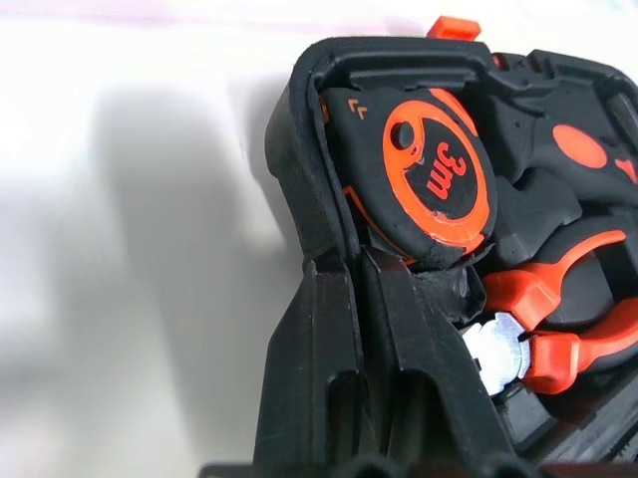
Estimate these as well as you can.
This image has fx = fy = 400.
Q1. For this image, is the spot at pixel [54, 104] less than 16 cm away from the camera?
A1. yes

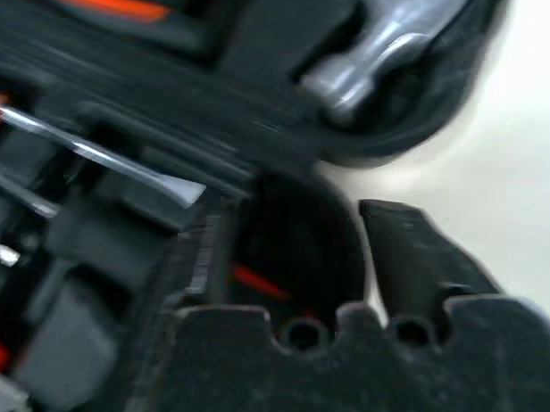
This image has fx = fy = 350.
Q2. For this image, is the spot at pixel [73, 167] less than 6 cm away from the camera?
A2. no

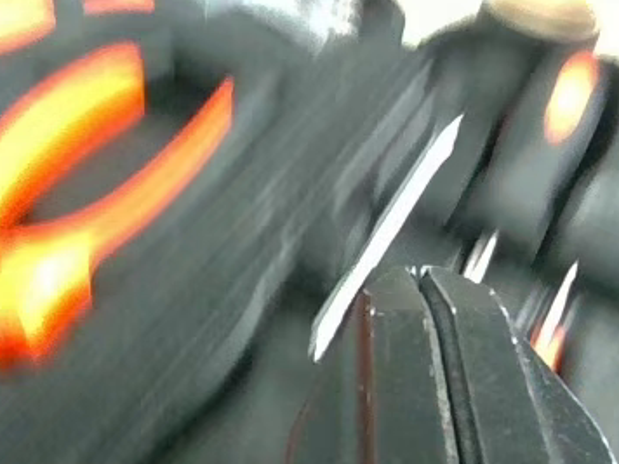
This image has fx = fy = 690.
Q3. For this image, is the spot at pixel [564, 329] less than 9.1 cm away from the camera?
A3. no

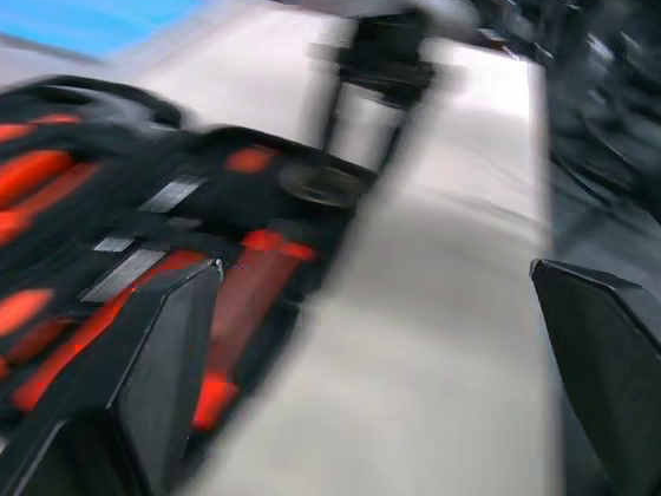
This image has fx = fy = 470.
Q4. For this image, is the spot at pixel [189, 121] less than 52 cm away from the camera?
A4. yes

